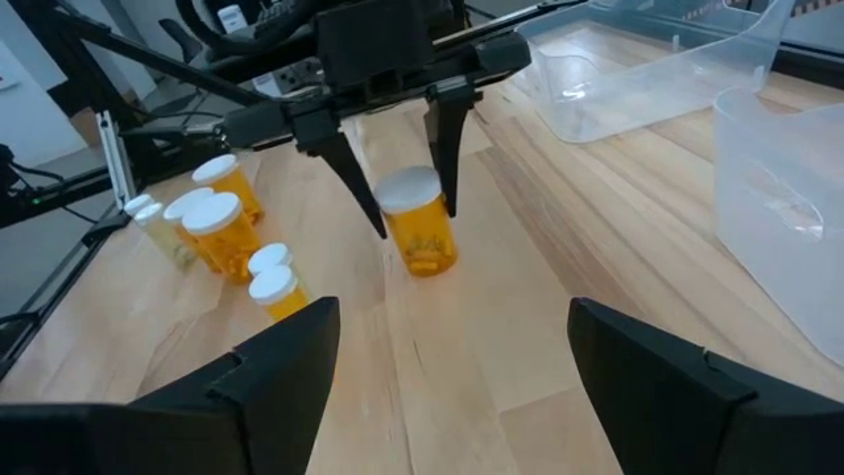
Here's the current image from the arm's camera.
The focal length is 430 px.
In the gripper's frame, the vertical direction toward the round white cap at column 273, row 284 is down.
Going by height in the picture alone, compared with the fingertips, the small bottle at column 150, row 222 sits higher.
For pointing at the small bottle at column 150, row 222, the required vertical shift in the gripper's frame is down.
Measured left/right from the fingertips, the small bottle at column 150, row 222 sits 26 centimeters left.
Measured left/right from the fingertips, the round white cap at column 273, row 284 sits 9 centimeters left.
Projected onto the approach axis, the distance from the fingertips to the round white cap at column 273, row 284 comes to 12 centimeters.
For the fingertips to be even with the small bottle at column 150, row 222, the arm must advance 27 centimeters.
